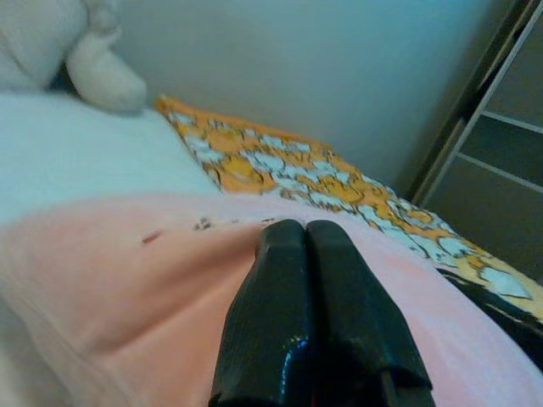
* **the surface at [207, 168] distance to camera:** 32.0 in
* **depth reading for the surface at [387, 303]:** 2.6 in
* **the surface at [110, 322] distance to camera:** 5.3 in
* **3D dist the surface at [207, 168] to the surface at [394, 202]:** 24.7 in
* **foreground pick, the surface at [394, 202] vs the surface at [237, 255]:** the surface at [237, 255]
